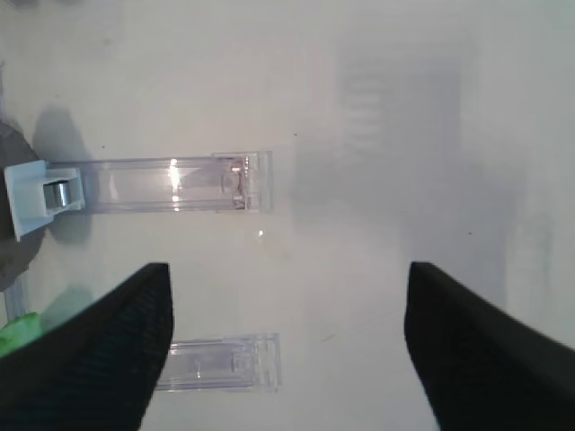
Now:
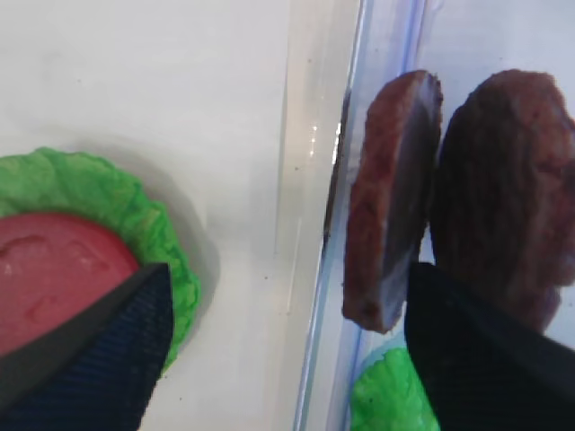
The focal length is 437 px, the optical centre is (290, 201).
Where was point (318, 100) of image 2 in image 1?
out of view
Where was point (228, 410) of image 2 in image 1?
out of view
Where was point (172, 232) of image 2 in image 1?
out of view
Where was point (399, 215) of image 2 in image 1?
out of view
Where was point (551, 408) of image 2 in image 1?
on the gripper
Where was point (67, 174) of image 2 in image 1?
out of view
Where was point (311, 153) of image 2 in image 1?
out of view
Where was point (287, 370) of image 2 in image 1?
out of view
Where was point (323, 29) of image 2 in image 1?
out of view
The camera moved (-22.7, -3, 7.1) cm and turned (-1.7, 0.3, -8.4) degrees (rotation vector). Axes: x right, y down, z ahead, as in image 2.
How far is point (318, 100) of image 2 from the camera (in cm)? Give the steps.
Same point in image 1: out of view, so can't triangulate
Depth by eye ≈ 19.9 cm
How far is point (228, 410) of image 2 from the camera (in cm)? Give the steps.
Same point in image 1: out of view, so can't triangulate
Depth by eye ≈ 23.1 cm
